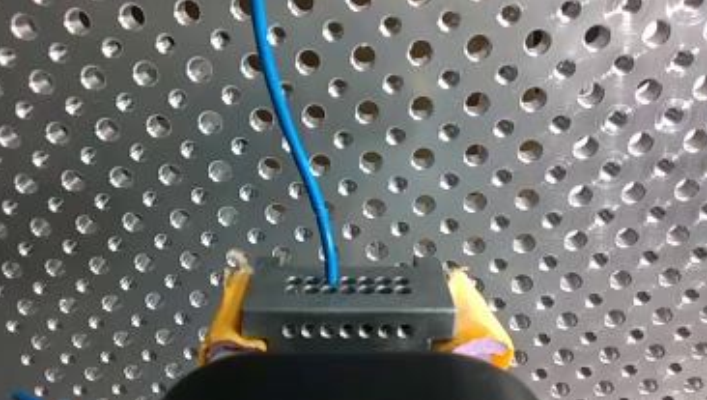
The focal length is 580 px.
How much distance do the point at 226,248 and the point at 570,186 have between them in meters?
0.141

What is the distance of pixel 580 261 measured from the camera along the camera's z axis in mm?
244

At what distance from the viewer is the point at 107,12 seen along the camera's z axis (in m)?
0.204

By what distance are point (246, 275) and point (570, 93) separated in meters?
0.143

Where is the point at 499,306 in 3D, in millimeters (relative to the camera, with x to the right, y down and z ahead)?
(64, 47, 258)

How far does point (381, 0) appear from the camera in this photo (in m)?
0.201

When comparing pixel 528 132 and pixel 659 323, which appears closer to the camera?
pixel 528 132

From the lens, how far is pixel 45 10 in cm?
20.4

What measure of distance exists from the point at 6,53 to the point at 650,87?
236mm

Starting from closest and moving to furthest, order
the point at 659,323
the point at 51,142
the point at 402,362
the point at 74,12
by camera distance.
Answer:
the point at 402,362
the point at 74,12
the point at 51,142
the point at 659,323

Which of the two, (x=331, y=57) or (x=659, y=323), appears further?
(x=659, y=323)

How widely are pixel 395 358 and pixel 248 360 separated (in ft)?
0.067

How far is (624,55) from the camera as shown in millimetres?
208

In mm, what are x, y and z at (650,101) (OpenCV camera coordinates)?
(107, -35, 215)

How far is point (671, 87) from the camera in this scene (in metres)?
0.212

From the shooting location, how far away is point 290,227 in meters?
0.240

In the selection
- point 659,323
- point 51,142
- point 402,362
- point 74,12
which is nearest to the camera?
point 402,362

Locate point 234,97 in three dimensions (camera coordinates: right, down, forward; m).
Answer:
(-0.045, -0.039, 0.220)

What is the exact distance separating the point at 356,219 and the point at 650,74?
0.119 meters

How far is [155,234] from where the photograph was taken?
24.3 cm

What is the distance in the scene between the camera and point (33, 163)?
0.230 meters

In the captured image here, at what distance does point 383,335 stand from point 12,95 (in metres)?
0.183

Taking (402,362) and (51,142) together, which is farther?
(51,142)
